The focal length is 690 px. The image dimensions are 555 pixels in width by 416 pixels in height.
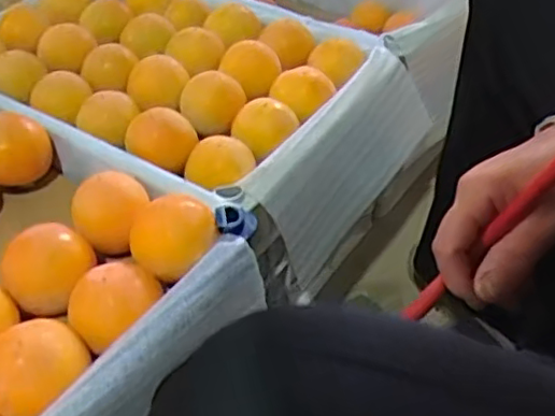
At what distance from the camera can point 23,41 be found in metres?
0.737

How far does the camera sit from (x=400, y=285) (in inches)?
32.21

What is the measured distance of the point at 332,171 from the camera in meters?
0.623

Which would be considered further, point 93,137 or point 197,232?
point 93,137

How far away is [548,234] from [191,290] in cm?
22.7

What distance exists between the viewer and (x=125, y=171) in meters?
0.564

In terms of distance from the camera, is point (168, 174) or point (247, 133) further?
point (247, 133)

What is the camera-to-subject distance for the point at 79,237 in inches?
20.21

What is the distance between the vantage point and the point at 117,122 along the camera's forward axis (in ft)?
2.042

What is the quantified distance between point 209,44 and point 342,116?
0.164m

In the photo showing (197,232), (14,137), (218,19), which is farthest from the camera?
(218,19)

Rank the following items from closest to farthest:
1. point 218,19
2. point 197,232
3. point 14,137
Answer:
point 197,232, point 14,137, point 218,19

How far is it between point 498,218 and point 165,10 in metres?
0.513

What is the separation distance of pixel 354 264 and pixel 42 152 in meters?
0.423

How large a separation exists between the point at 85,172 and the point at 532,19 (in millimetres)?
382

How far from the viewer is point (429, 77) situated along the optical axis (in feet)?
2.532

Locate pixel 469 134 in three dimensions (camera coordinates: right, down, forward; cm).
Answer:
(17.2, -6.6, 62.0)

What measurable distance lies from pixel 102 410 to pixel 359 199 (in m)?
0.334

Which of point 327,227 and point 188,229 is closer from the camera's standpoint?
point 188,229

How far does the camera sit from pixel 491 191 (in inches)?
15.01

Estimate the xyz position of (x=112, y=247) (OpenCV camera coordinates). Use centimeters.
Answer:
(-12.9, 3.1, 53.5)

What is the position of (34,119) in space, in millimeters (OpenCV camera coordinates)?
(-213, -77, 593)

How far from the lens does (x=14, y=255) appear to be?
491 millimetres
